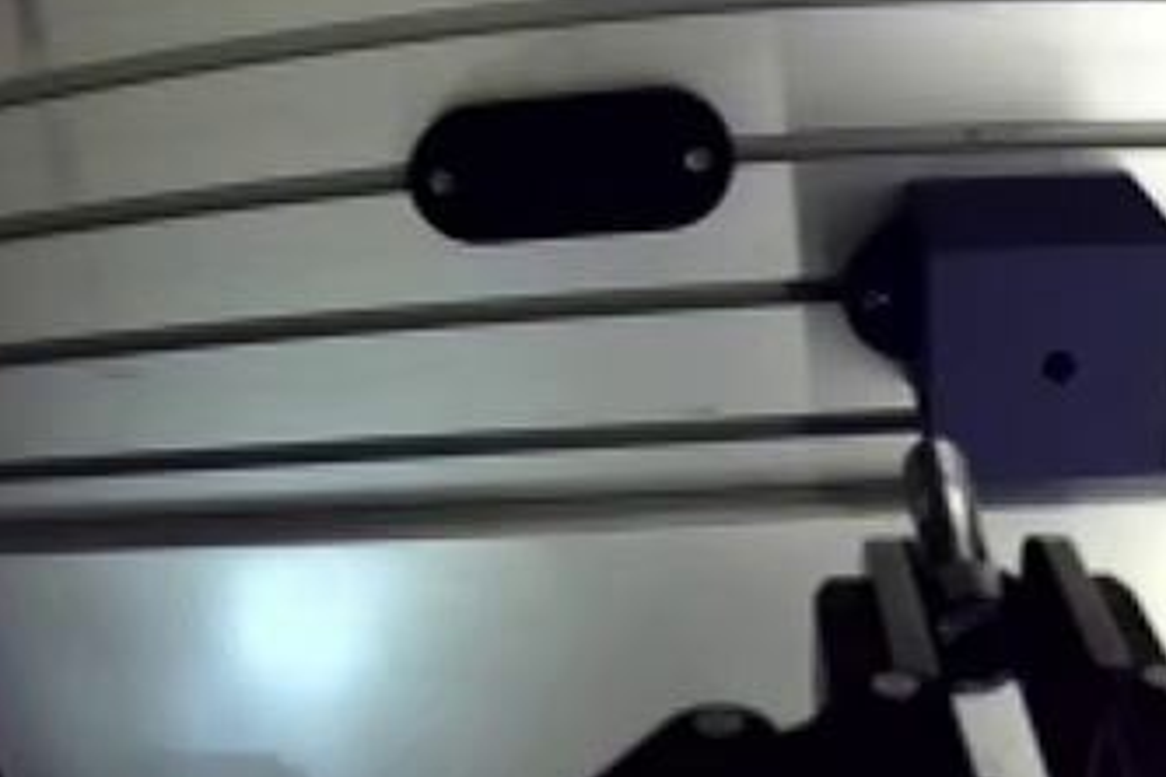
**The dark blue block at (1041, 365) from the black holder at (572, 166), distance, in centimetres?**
15.4 cm

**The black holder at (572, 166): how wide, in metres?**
0.045 m

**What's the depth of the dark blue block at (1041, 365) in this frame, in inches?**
14.8 in

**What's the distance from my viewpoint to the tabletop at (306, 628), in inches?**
19.7 in

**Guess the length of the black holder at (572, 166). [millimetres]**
105 mm

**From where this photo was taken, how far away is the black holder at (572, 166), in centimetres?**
40.7 cm

